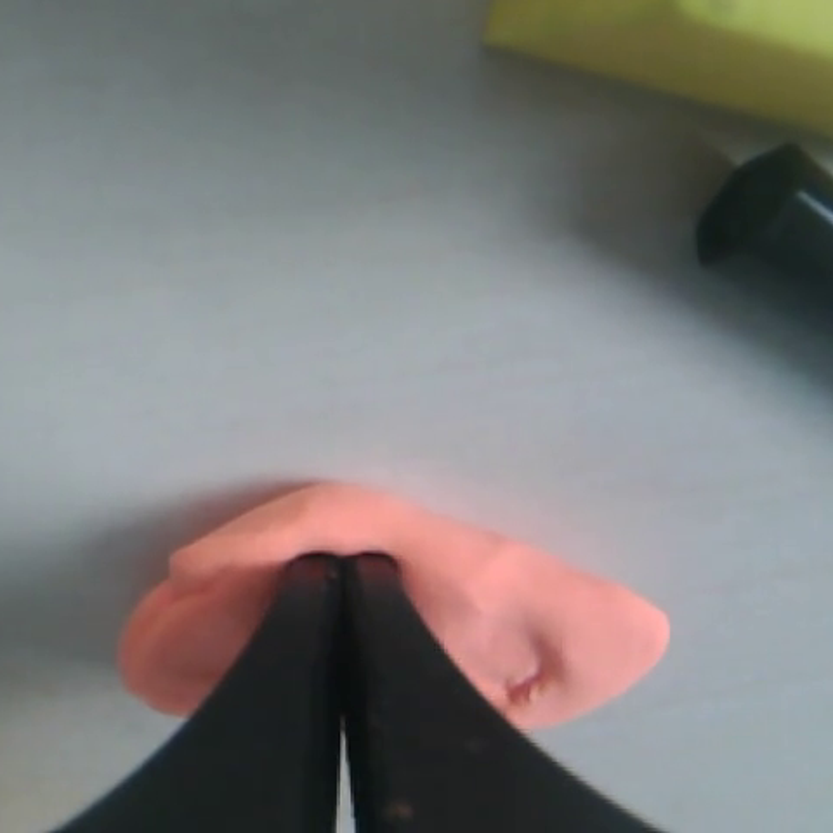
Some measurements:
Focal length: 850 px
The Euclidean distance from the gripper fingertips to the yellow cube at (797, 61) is 3.4 in.
